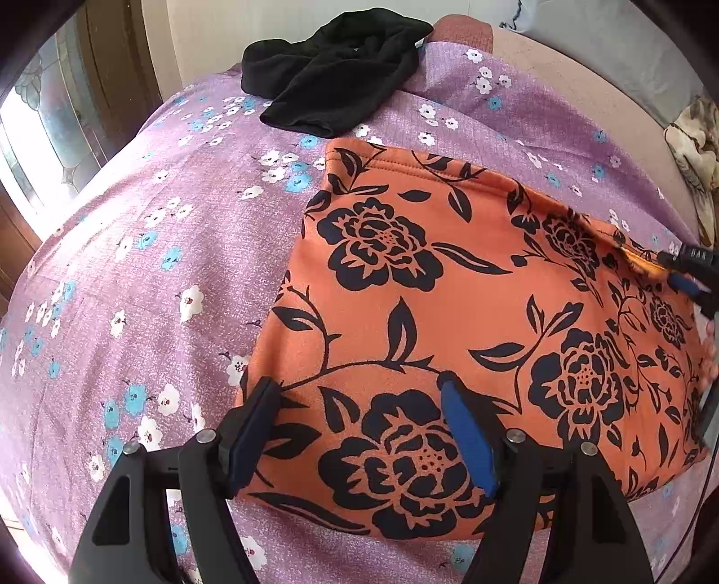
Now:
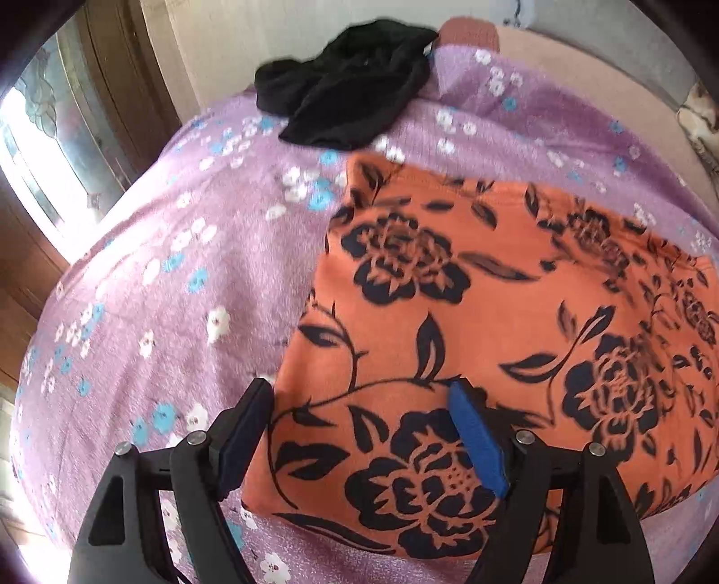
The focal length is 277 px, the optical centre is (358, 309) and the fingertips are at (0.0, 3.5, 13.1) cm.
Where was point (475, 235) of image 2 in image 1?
[450, 226]
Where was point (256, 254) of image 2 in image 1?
[231, 234]
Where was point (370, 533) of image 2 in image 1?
[344, 512]
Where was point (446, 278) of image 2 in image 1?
[419, 266]
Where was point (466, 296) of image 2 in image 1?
[438, 284]
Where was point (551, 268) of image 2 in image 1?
[522, 263]
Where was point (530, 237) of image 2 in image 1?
[503, 232]
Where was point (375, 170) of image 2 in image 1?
[354, 156]
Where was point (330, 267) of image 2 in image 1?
[306, 251]
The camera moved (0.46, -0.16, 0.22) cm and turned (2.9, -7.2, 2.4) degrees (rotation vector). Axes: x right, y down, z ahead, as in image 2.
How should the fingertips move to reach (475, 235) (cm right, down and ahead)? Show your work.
In image 1: (450, 226)
Lens distortion: too large to triangulate
Depth ~ 16.5 cm
Right of the camera ~ 7.7 cm
Down from the camera ~ -4.9 cm
From the fingertips = (right, down, depth) - fingertips = (7.7, -4.9, 16.5) - (0.0, 3.5, 13.1) = (7.7, -8.4, 3.4) cm
Between the fingers? no
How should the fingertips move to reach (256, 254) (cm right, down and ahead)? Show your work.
In image 1: (231, 234)
Lens distortion: too large to triangulate
Depth ~ 20.0 cm
Right of the camera ~ -7.9 cm
Down from the camera ~ -4.2 cm
From the fingertips = (right, down, depth) - fingertips = (-7.9, -4.2, 20.0) - (0.0, 3.5, 13.1) = (-7.9, -7.7, 6.9) cm
Between the fingers? no
